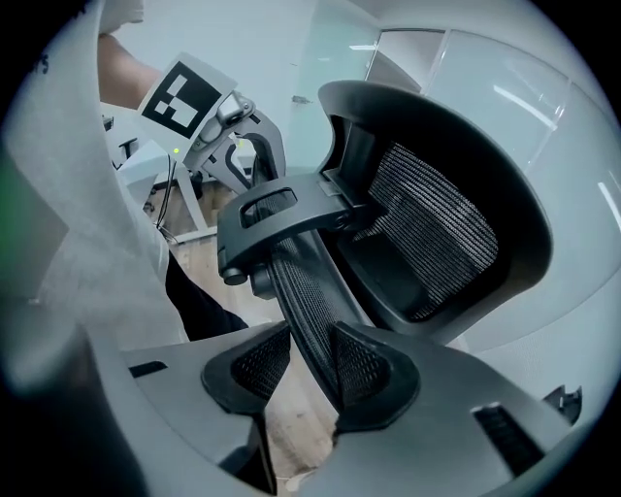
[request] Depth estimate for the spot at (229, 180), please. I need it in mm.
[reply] Around 159 millimetres.
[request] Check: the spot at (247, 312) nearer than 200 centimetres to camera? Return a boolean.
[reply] true
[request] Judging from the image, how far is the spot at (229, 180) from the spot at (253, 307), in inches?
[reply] Just about 32 inches.
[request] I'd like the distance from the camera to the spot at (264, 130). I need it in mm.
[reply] 144 millimetres or so.
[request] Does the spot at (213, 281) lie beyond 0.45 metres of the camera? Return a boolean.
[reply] true
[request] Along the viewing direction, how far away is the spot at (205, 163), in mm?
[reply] Around 133 millimetres.
